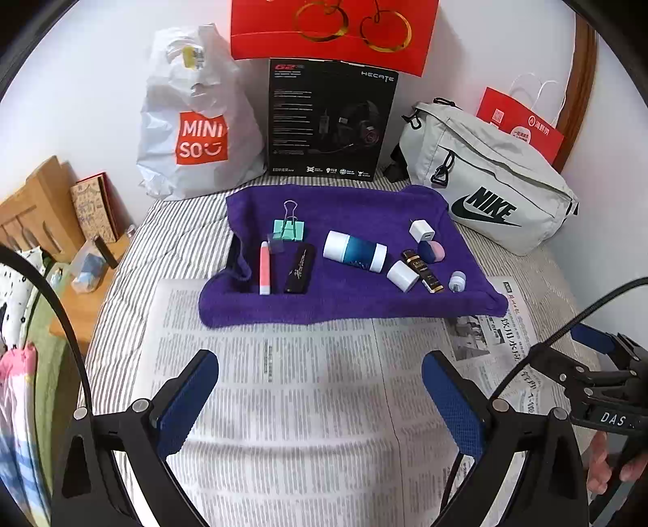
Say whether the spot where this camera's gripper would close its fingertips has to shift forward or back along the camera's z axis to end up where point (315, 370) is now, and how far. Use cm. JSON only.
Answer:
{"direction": "forward", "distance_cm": 11.3}

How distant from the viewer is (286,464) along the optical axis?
6.93 inches

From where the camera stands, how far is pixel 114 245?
0.547 m

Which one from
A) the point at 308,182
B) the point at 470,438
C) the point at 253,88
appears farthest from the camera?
the point at 308,182

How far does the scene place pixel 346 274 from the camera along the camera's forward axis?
314mm

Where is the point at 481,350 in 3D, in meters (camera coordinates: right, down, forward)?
(0.209, 0.089, 0.266)

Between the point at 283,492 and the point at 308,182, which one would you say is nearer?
the point at 283,492

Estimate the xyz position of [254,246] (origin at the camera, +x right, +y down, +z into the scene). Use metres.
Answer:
(-0.088, -0.047, 0.324)

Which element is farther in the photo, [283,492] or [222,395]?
[222,395]

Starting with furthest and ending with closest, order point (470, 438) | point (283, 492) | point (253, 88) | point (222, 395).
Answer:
point (253, 88), point (222, 395), point (283, 492), point (470, 438)

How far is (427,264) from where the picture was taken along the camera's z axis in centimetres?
33.9

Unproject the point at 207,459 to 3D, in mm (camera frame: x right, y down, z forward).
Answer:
(-105, 164, 169)

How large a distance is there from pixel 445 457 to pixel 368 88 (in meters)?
0.514

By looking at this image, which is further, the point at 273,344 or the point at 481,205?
the point at 481,205

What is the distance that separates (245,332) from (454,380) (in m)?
0.225

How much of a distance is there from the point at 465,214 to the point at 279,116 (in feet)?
1.219

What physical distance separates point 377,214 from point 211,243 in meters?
0.265

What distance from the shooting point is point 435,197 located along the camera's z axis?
15.19 inches

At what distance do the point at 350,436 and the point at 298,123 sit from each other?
0.452 meters

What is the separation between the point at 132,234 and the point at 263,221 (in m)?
0.468

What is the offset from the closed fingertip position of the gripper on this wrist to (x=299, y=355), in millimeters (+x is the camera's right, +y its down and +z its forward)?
(-22, 42, 121)

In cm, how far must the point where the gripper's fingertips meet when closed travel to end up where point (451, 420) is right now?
7.7

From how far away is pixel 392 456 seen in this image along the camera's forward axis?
18.7 centimetres

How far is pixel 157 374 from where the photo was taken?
0.703 ft

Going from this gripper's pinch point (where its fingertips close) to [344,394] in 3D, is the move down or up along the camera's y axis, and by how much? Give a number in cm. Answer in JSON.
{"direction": "down", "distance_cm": 7.7}

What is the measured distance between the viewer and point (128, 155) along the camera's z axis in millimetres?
432

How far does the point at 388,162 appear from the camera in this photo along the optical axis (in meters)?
0.520
